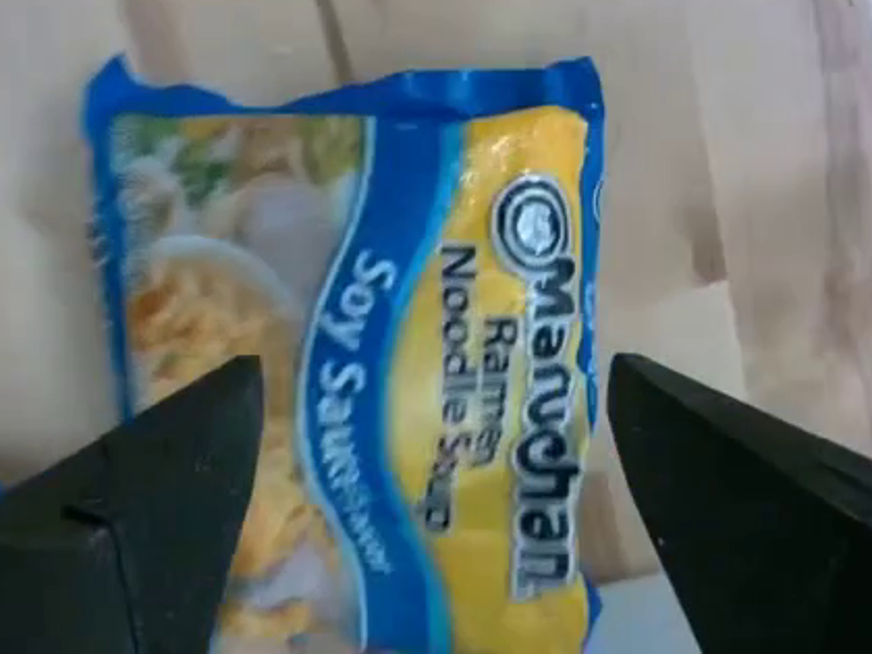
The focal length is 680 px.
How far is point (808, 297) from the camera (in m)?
0.184
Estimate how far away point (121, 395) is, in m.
0.152
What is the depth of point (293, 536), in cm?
15.0
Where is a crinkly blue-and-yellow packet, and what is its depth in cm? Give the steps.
Position in the image: (347, 235)
Edge pixels: (113, 357), (592, 357)
Apparent span = 592 - 113 = 479 px
Physical span: about 11.0 cm
Depth = focal length * physical span / apparent span = 680 * 11.0 / 479 = 15.6 cm
